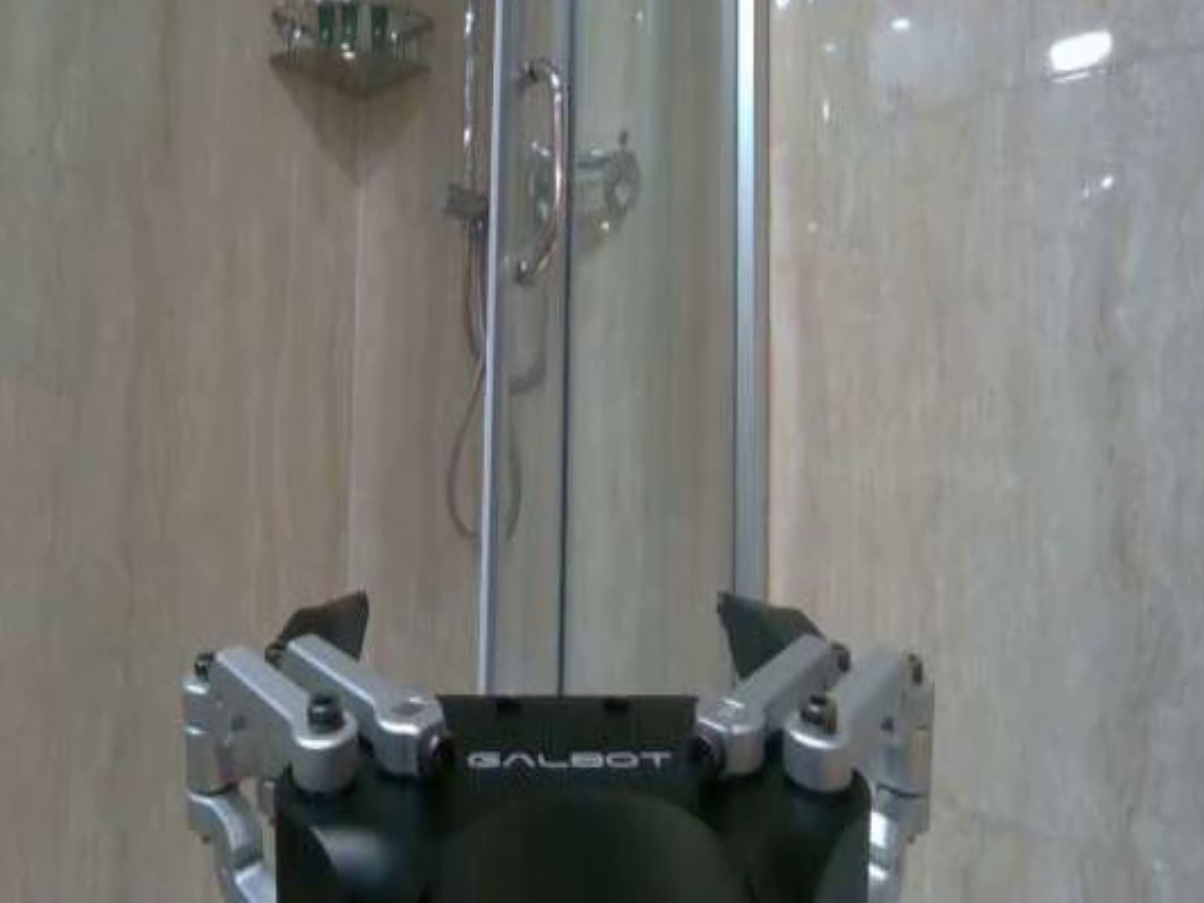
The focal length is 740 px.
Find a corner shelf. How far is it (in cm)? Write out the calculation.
Pixel: (351, 41)
Endpoints: (275, 23), (426, 61)
Apparent size = √((426 - 275)² + (61 - 23)²) = 156 px
True size ≈ 30.2 cm
Depth = focal length · true size / apparent size = 740 · 30.2 / 156 = 143.3 cm
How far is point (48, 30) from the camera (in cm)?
114.5
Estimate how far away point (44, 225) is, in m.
1.14
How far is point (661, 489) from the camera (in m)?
1.07
